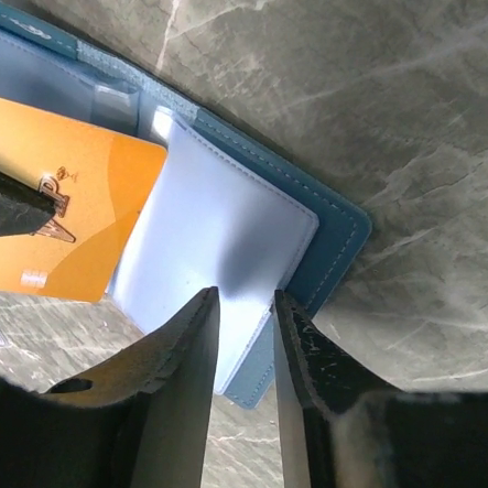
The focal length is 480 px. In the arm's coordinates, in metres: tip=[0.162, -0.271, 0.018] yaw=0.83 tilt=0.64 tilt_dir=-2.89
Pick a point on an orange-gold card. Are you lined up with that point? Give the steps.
Orange-gold card: at (90, 165)
Spot straight below the gripper: (254, 294)
Gap right in the picture ~ -0.050 m
Gap up in the picture ~ 0.037 m
Picture right, in the arm's axes = (cos(yaw), sin(yaw)) = (cos(0.83), sin(0.83)) = (0.675, 0.738)
Picture up, in the arm's axes = (-sin(yaw), cos(yaw)) = (-0.738, 0.675)
Move = gap right * picture right + gap up * picture up = -0.050 * (0.675, 0.738) + 0.037 * (-0.738, 0.675) = (-0.061, -0.012) m
New position = tip + move = (0.162, -0.271) + (-0.061, -0.012) = (0.101, -0.283) m
Length of the move = sqrt((-0.061)**2 + (-0.012)**2) = 0.062 m
Lined up (within 0.02 m)? 0.062 >= 0.02, so no
